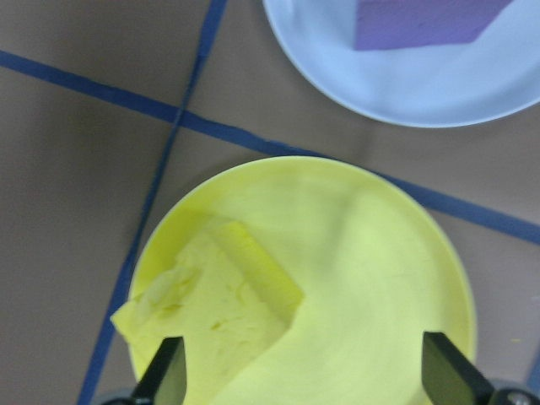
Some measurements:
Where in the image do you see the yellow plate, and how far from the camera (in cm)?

(380, 278), 23.4 centimeters

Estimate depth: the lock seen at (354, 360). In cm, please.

This photo doesn't show any lock.

